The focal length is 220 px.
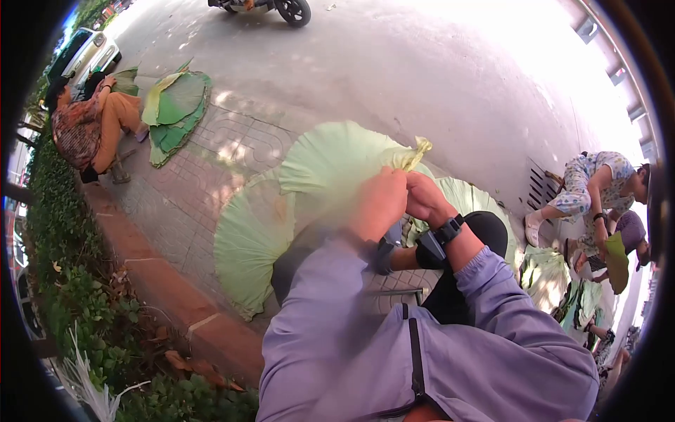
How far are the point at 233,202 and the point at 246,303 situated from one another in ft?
1.480

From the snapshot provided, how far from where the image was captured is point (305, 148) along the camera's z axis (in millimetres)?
933

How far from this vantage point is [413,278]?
85.2 centimetres

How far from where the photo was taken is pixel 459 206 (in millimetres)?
810

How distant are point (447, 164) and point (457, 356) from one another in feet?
3.315

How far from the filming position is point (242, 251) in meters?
0.857

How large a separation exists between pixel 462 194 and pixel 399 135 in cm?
42.5

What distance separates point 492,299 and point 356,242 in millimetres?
270

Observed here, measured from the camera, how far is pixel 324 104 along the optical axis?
102.5cm

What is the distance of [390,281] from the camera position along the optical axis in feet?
2.816

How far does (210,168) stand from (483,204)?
1316mm

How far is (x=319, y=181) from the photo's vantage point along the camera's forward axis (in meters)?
0.913

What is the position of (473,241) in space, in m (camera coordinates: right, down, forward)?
(0.274, 0.058, 0.361)

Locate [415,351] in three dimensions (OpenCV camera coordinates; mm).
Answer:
(126, 218, 270)

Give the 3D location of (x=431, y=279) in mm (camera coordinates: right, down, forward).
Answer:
(419, 292, 842)

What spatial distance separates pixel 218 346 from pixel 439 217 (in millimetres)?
784

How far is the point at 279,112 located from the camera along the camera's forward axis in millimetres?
963

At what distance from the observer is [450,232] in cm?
36.8
